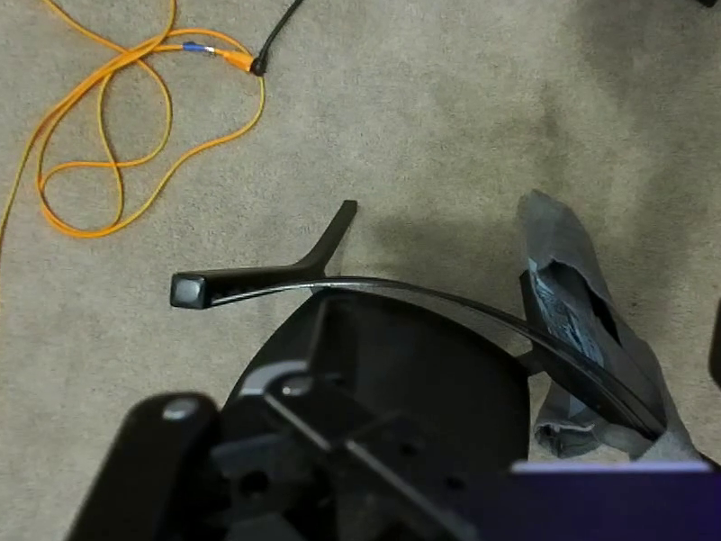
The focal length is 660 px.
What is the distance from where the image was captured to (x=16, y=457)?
1.552 metres

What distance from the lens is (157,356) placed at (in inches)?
57.89

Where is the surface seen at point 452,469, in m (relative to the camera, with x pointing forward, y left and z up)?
(0.088, -0.012, -0.027)

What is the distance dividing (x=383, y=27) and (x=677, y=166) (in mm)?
650

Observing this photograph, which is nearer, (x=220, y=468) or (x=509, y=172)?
(x=220, y=468)

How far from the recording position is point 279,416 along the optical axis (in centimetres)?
11.1

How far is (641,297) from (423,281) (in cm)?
46.3

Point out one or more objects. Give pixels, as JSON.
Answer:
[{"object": "bright orange extension cord", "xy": [121, 58]}]

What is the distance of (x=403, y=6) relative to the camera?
1.269 meters

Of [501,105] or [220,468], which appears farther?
[501,105]

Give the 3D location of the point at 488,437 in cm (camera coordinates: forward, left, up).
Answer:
(92.8, -18.3, -23.7)

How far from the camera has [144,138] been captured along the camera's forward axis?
4.486 feet

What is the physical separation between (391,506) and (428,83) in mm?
1280

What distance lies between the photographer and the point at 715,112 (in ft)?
4.122

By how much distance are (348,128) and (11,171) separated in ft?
2.283

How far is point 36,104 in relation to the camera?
137.4 centimetres

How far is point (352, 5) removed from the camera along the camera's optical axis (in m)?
1.277

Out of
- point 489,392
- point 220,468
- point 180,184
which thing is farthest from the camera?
point 180,184
